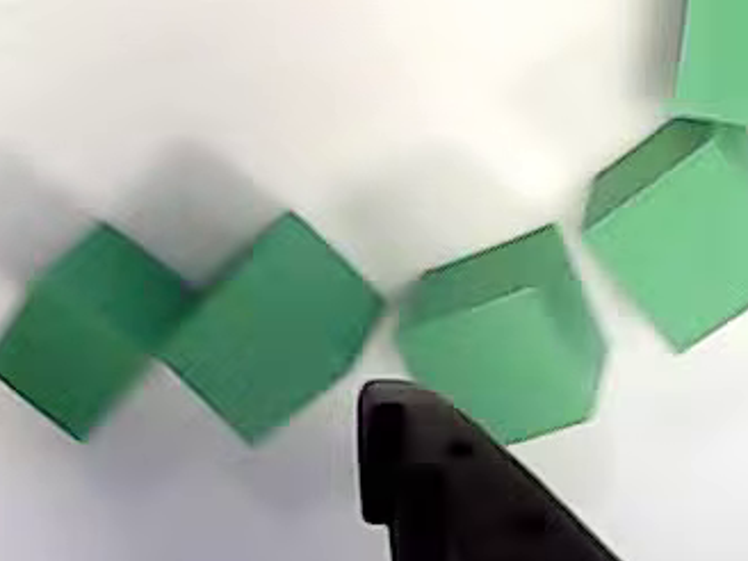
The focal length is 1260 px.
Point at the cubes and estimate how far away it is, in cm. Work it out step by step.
Position in the image: (272, 324)
Edge pixels: (221, 279), (331, 385)
Apparent size = √((331 - 221)² + (385 - 279)²) = 153 px
Actual size ≈ 2.3 cm
Distance from the camera = focal length × actual size / apparent size = 1260 × 2.3 / 153 = 18.9 cm
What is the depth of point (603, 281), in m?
0.18
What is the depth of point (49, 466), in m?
0.23
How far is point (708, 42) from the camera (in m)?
0.15
